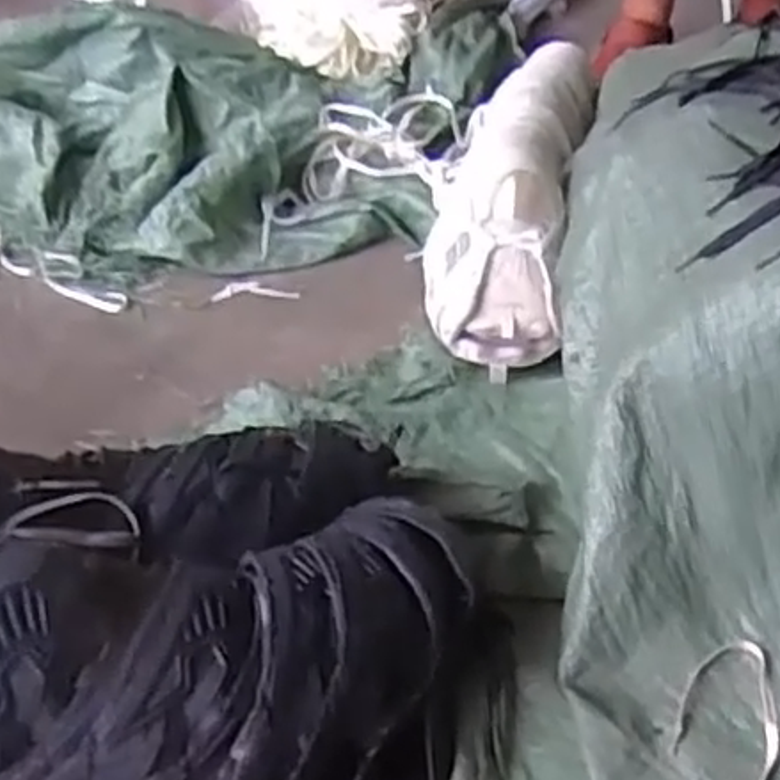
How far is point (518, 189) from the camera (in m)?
1.089
